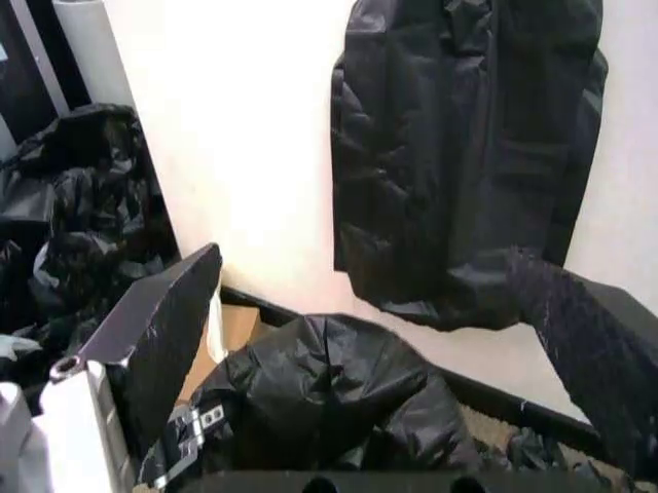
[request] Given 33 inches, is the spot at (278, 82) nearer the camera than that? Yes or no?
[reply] yes
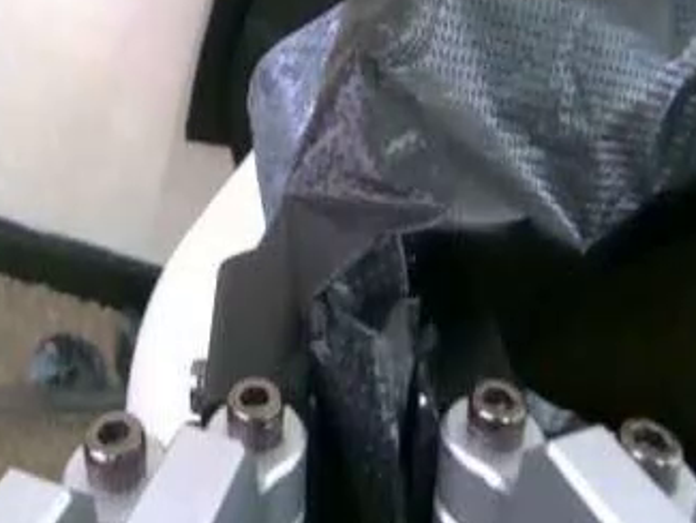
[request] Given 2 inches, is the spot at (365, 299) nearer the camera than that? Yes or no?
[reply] no
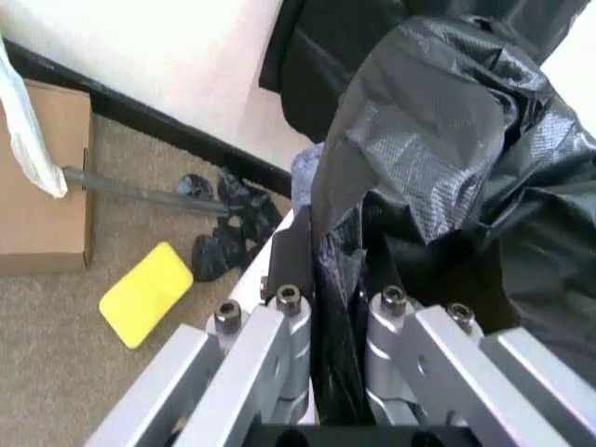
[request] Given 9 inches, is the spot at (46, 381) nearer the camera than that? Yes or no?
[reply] no
